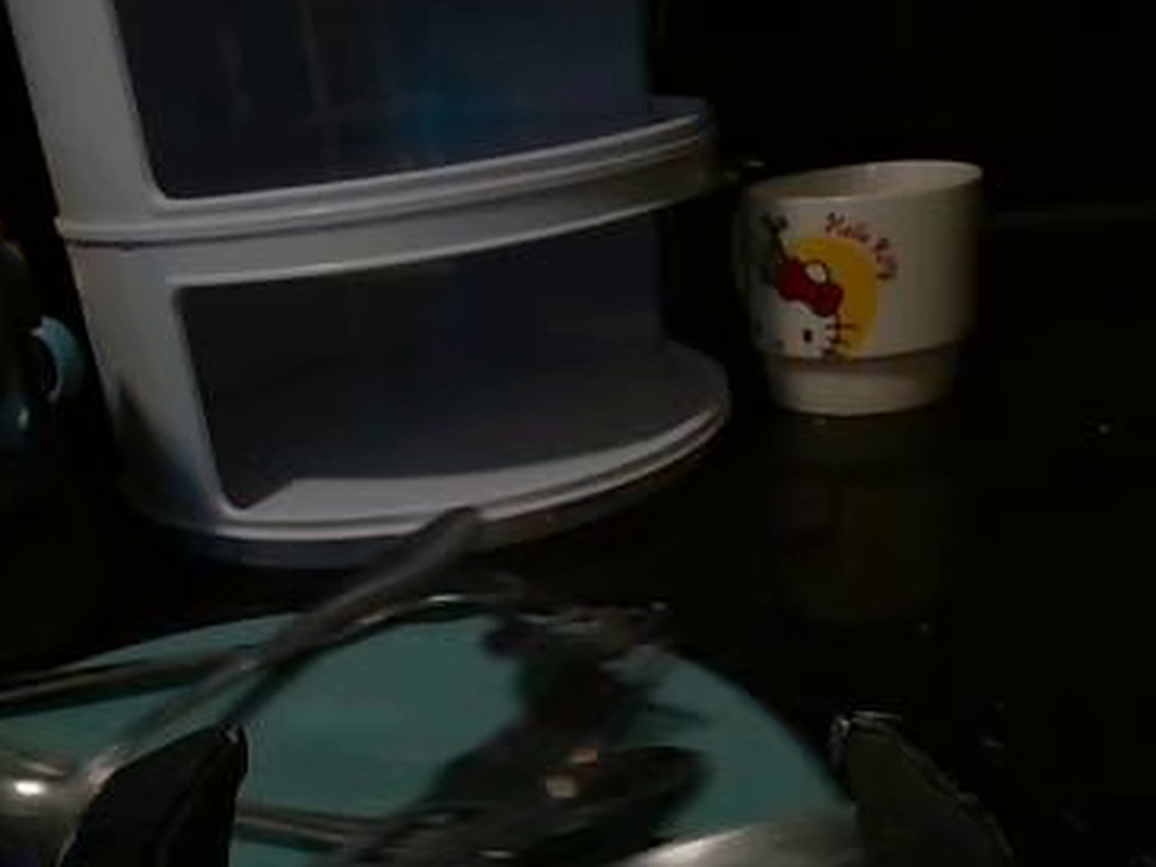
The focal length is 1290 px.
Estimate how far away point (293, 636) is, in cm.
34.8
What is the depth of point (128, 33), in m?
0.371
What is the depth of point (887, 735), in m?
0.102
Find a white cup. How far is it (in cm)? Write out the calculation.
Pixel: (859, 258)
Edge pixels: (744, 289), (973, 289)
Apparent size = 973 - 744 = 229 px
Physical size ≈ 8.2 cm
Distance from the camera = focal length × physical size / apparent size = 1290 × 8.2 / 229 = 46.2 cm
